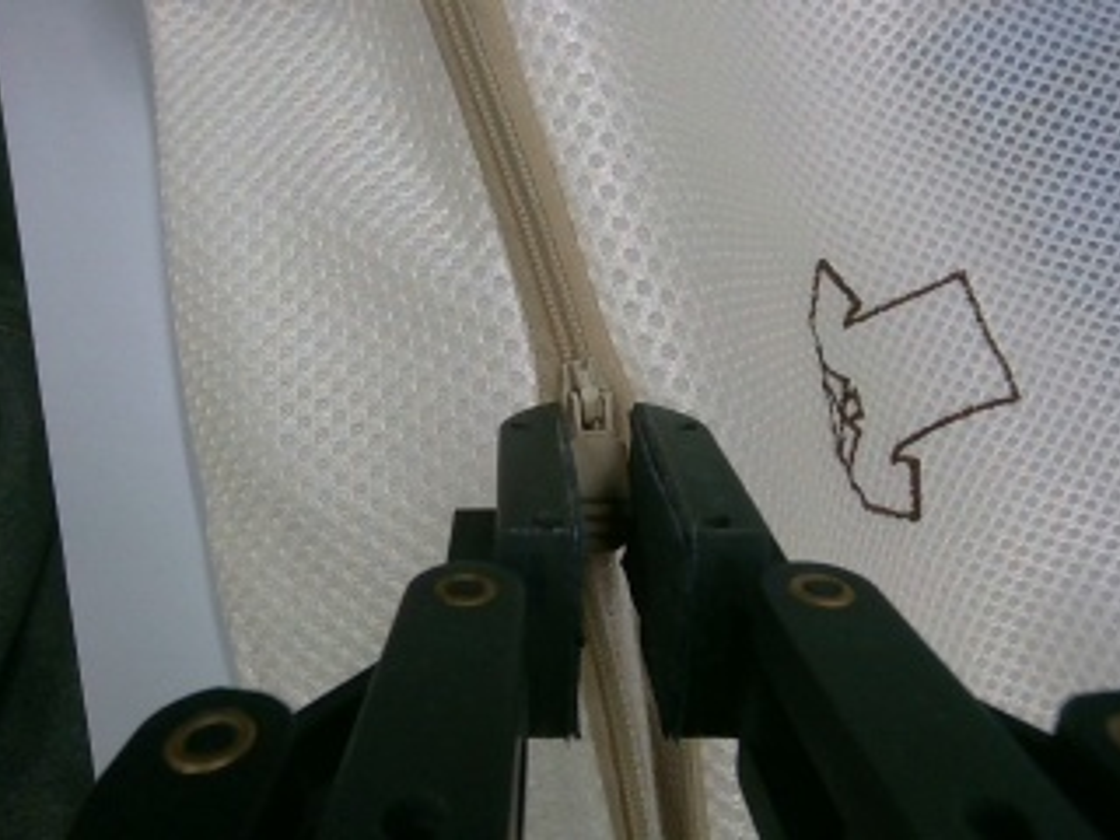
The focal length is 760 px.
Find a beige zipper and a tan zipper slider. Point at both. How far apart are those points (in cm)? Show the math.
Beige zipper: at (649, 764), depth ≈ 9.8 cm
Tan zipper slider: at (589, 407), depth ≈ 9.6 cm
Difference in the image plane ≈ 4.7 cm
Depth difference = 9.8 - 9.6 = 0.2 cm
Total distance = sqrt(difference in the image plane^2 + depth difference^2) = sqrt(4.7^2 + 0.2^2) = 4.7 cm
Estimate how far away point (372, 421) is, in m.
0.11
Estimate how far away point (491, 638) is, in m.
0.06
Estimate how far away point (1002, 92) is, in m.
0.20
